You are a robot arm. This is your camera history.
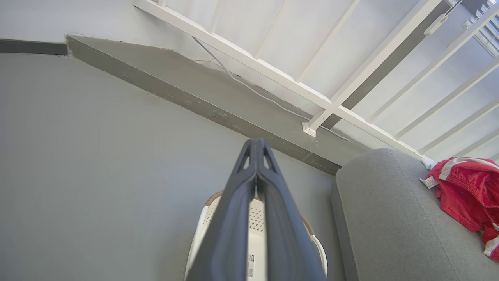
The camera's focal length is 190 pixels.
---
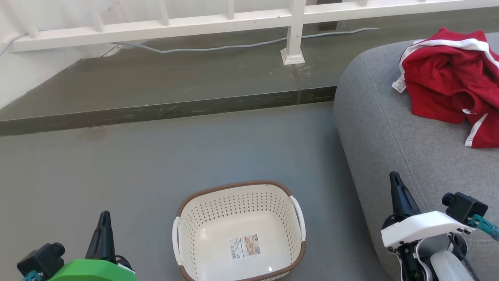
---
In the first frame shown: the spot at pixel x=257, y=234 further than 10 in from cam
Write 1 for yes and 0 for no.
1

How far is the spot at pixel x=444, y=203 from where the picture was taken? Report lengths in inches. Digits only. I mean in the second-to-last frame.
17.5

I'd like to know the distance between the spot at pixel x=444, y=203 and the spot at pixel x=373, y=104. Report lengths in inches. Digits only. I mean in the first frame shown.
28.8

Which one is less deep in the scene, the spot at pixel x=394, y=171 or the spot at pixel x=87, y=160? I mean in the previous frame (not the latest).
spot at pixel x=87, y=160

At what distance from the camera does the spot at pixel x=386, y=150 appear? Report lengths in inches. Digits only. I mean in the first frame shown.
24.4

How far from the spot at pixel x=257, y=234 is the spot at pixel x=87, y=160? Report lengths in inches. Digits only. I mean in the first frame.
19.2

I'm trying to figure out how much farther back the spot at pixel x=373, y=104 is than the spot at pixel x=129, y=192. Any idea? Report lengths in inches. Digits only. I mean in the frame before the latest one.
23.2

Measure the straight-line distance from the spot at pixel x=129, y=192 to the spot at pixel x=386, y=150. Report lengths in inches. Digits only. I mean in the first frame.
30.6

